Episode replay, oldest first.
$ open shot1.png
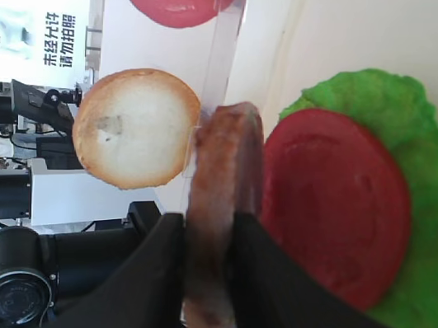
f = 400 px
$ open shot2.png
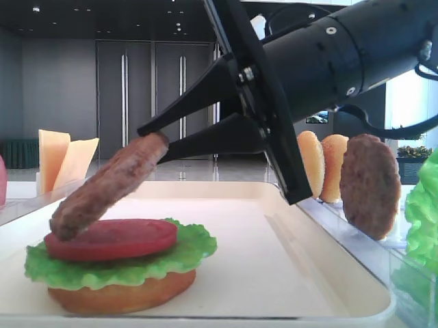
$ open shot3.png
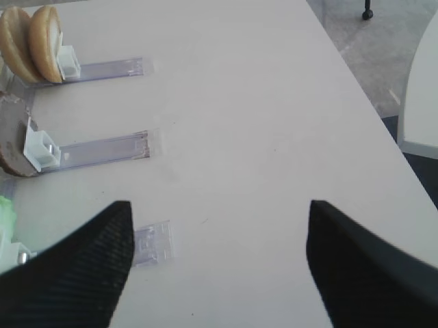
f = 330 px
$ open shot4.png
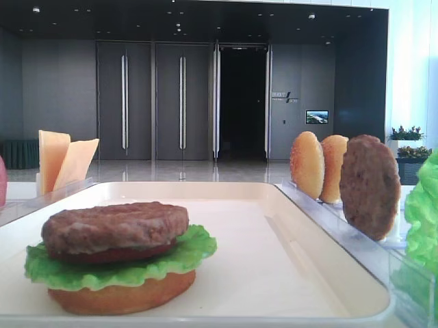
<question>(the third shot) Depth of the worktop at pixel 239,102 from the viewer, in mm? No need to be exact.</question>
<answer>It's 437 millimeters away.</answer>
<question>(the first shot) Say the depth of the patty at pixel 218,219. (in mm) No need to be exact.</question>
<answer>Looks like 111 millimeters.</answer>
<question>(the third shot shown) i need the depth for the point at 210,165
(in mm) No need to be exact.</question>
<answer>It's about 379 millimeters away.</answer>
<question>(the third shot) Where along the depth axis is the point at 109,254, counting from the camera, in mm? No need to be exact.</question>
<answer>100 millimeters, roughly.</answer>
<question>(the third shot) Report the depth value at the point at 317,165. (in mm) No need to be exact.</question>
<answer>Somewhere near 376 millimeters.</answer>
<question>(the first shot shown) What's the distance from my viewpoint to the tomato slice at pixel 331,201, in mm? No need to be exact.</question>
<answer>Maybe 160 millimeters.</answer>
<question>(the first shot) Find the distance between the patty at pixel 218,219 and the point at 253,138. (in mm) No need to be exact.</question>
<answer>37 millimeters</answer>
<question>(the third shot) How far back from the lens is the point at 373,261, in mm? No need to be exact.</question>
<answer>Roughly 78 millimeters from the viewpoint.</answer>
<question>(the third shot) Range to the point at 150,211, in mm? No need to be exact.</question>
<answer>348 millimeters.</answer>
